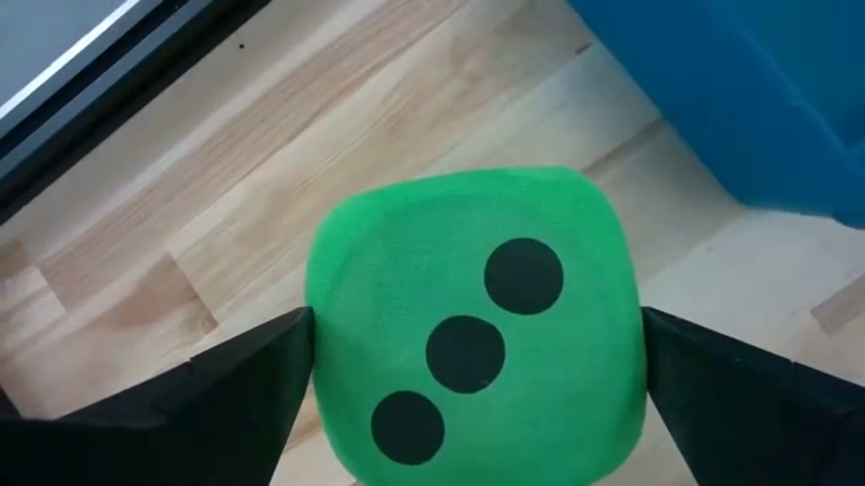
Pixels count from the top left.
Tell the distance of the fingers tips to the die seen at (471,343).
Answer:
0.013 m
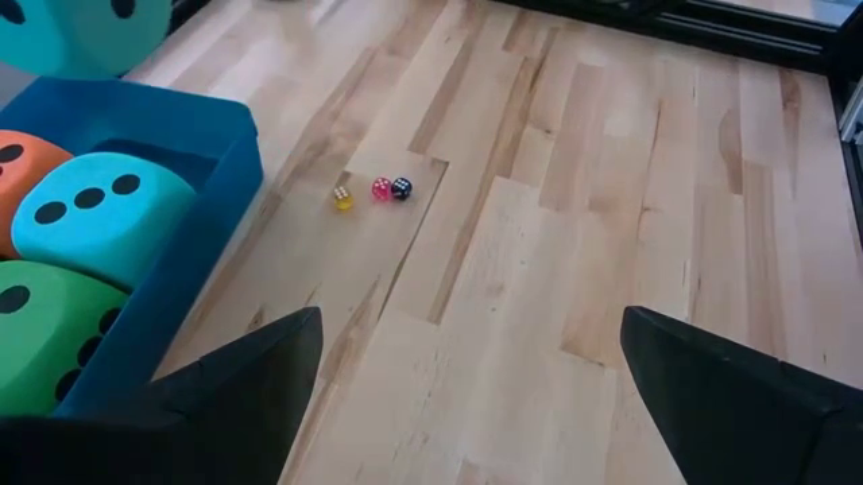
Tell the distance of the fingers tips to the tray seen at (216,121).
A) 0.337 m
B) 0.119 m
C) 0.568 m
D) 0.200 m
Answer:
A)
